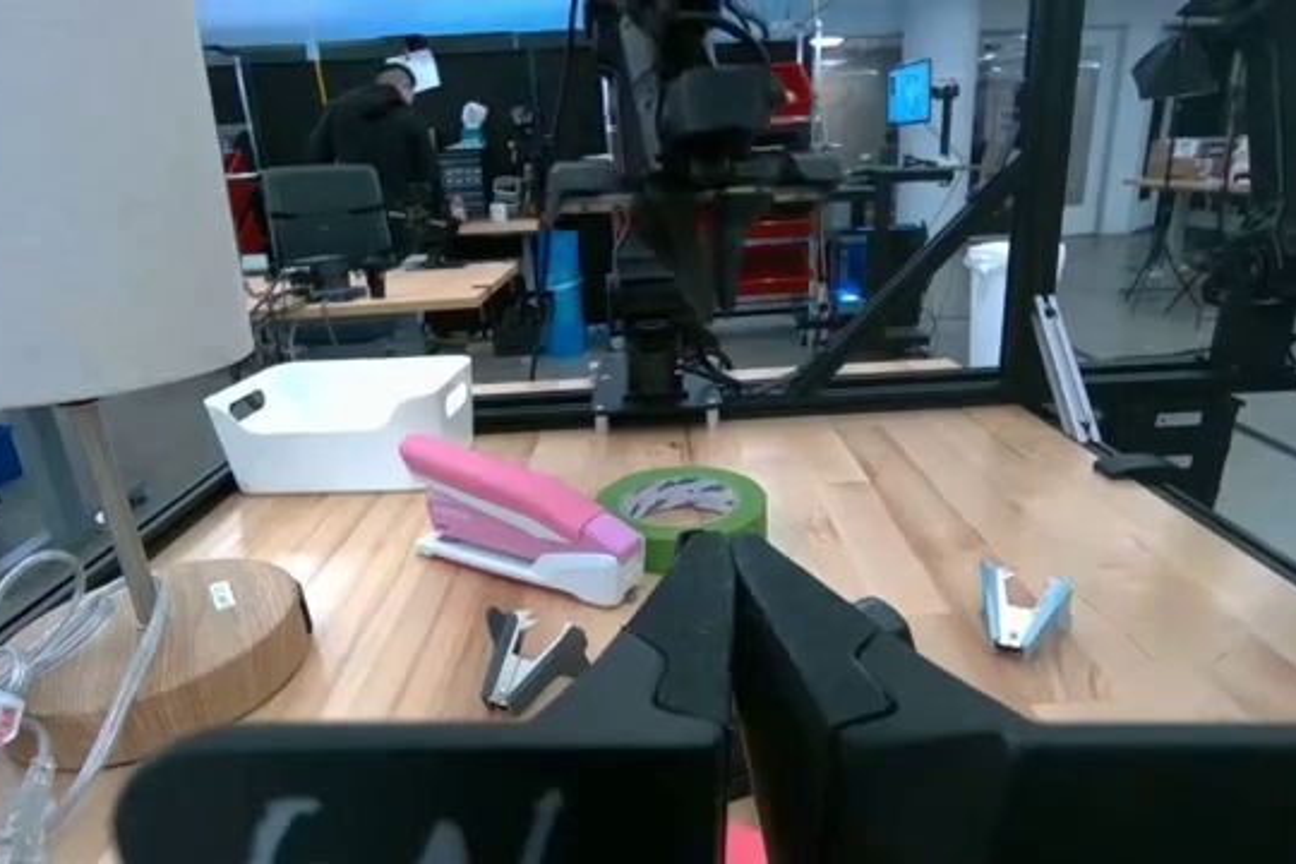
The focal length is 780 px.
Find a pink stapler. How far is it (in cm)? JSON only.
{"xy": [524, 529], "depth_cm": 47.3}
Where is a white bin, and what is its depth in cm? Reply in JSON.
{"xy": [332, 430], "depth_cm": 60.5}
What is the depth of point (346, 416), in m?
0.74
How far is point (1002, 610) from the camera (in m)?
0.41
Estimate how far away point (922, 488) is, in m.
0.59
